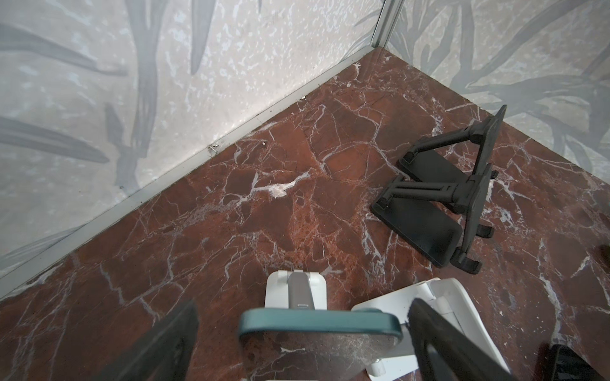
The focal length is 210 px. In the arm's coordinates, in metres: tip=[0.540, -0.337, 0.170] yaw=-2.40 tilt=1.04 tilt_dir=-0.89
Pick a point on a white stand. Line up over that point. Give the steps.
White stand: at (443, 294)
Going straight down, the gripper lands at: (304, 310)
Gap right in the picture ≈ 0.119 m
Gap up in the picture ≈ 0.017 m
Picture right, in the arm's axes = (cos(yaw), sin(yaw)) = (cos(-2.40), sin(-2.40)) = (-0.737, -0.675)
Picture up, in the arm's axes = (-sin(yaw), cos(yaw)) = (0.675, -0.737)
Move = gap right × picture right + gap up × picture up = 0.119 × (-0.737, -0.675) + 0.017 × (0.675, -0.737) = (-0.076, -0.093) m
Target = tip + move = (0.540, -0.337) + (-0.076, -0.093) = (0.464, -0.430) m
Length of the move = √((-0.076)² + (-0.093)²) = 0.120 m
Lined up to begin with (within 0.02 m)? 0.120 ≥ 0.02, so no
